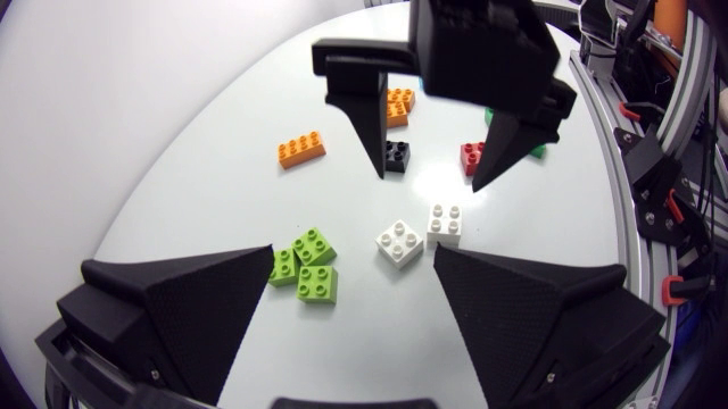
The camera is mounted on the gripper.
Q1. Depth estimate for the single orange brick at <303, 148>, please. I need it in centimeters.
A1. 33.5 cm.

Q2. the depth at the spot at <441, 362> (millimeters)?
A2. 161 mm.

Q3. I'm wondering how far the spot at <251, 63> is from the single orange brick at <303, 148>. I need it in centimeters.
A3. 60.8 cm.

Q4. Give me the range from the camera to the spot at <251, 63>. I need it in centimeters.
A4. 74.7 cm.

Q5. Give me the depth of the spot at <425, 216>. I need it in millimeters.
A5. 250 mm.

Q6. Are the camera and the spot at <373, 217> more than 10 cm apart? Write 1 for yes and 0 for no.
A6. 1

